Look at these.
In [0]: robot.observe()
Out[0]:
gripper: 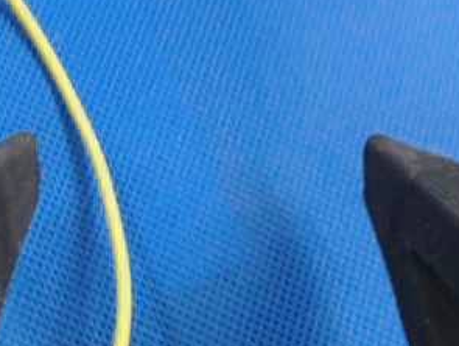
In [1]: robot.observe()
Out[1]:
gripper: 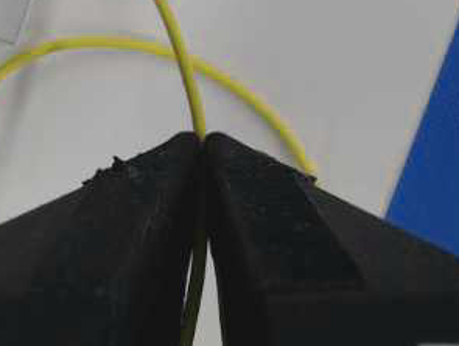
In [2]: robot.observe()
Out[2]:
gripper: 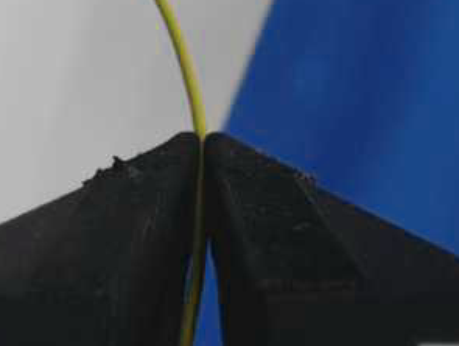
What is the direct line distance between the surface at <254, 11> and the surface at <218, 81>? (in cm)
About 2.4 cm.
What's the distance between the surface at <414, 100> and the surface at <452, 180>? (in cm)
approx 2.8 cm
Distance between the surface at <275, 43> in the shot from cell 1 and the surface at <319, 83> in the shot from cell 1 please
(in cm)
I'd say 1.4 cm.
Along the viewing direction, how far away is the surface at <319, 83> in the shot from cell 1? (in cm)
I'd say 22.6 cm.
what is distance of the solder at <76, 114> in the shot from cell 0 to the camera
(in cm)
17.7 cm.
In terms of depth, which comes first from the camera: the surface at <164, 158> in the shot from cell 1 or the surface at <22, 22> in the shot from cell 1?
Pretty sure it's the surface at <164, 158> in the shot from cell 1.
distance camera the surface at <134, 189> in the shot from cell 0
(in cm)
Looks like 17.8 cm.
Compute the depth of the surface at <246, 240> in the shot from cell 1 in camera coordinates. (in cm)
Depth: 10.7 cm.
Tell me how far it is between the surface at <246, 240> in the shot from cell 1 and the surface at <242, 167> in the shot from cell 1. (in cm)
It comes to 3.2 cm.
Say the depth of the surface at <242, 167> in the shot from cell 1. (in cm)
About 13.8 cm from the camera.
